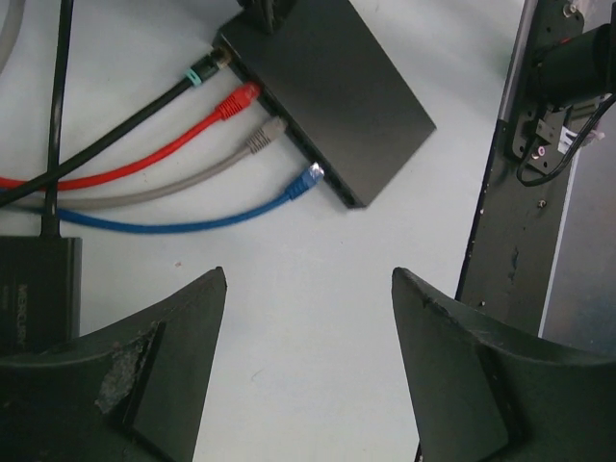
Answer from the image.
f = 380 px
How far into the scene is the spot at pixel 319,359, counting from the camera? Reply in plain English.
It's 292 millimetres away.
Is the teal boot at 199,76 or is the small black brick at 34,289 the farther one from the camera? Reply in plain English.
It's the teal boot.
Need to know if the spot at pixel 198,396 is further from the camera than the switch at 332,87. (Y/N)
N.
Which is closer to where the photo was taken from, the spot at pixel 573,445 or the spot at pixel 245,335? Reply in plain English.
The spot at pixel 573,445, I think.
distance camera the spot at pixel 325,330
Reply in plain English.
Maybe 295 millimetres.
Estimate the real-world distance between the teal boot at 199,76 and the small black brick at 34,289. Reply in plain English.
That's roughly 160 millimetres.
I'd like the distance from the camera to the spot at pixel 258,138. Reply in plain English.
Around 266 millimetres.
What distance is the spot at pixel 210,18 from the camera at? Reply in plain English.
Maybe 262 millimetres.
